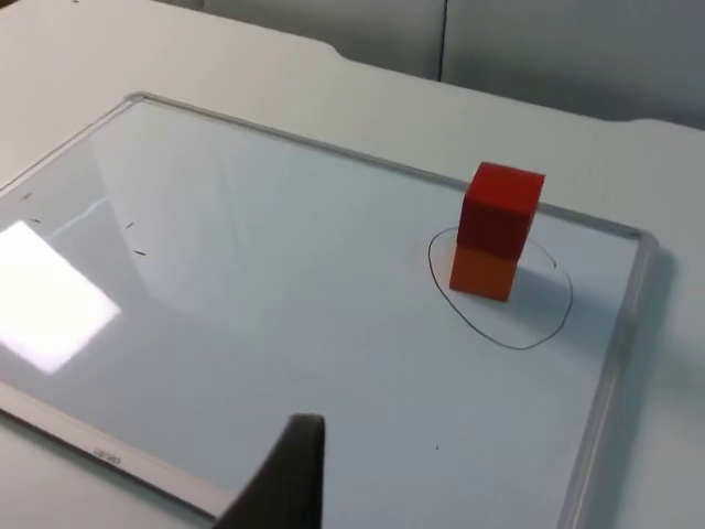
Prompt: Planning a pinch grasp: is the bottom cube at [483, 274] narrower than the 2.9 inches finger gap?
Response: Yes.

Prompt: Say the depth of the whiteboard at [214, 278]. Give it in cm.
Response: Approx. 57.1 centimetres.

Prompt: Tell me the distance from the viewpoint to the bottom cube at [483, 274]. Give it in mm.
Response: Approx. 533 millimetres.

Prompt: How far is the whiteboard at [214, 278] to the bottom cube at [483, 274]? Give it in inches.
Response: Approx. 8.8 inches.

